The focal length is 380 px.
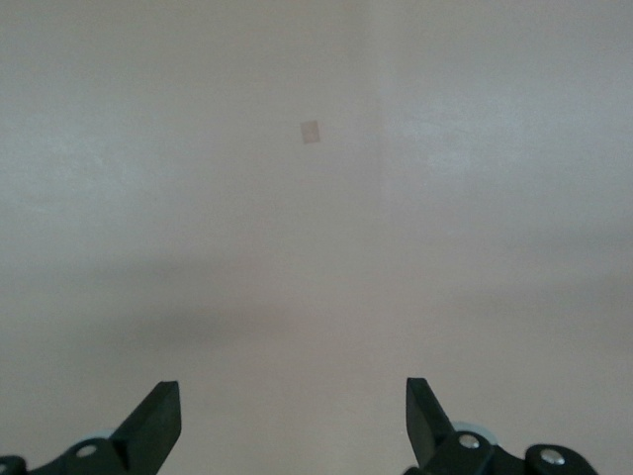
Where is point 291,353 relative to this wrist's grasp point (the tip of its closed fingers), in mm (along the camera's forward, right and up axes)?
(405, -32, -104)

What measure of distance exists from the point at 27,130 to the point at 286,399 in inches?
20.80

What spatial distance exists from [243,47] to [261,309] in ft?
1.188

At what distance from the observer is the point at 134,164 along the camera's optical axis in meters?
0.529

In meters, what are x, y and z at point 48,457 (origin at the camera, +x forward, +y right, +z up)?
(0.582, -0.414, -0.330)

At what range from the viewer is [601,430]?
594 millimetres

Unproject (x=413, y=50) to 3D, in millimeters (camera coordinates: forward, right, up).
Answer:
(517, 128, 259)

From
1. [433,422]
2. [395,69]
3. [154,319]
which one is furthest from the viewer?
[154,319]

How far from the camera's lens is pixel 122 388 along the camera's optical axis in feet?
1.872

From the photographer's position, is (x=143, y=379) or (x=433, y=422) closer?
(x=433, y=422)

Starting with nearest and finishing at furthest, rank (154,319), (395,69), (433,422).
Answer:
(433,422) < (395,69) < (154,319)

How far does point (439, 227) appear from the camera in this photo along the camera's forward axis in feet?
1.800

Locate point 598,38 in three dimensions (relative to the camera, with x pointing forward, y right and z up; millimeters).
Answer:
(519, 381, 278)

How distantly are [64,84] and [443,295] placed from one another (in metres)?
0.604

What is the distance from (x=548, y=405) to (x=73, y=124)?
80.8cm

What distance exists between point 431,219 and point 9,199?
1.953 feet

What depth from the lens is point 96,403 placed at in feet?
1.879

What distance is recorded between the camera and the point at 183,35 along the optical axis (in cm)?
50.9

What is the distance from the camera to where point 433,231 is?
1.801 feet

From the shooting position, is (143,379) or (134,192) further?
(143,379)

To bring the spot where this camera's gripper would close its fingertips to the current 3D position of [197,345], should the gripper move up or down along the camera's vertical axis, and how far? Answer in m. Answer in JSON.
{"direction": "down", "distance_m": 0.091}

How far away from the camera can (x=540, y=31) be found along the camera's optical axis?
1.695ft

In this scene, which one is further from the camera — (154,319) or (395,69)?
(154,319)

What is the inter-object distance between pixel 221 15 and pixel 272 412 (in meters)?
0.568

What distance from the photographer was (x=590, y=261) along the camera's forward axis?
0.559 m

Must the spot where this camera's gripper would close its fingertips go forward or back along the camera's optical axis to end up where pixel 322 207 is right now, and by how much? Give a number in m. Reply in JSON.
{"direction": "forward", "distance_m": 0.378}

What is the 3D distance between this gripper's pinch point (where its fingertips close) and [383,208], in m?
0.407
